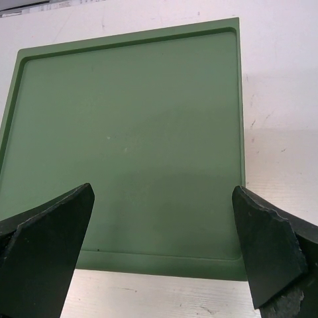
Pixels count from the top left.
<question>How much does the wrist need to advance for the fingertips to be even with the green top tray at pixel column 120, row 119? Tell me briefly.</question>
<answer>6.6 centimetres along the approach axis.</answer>
<question>Looking at the image, how far left or right of the fingertips is the green top tray at pixel column 120, row 119? Tell me briefly.</question>
<answer>Maybe 3.3 centimetres left.</answer>
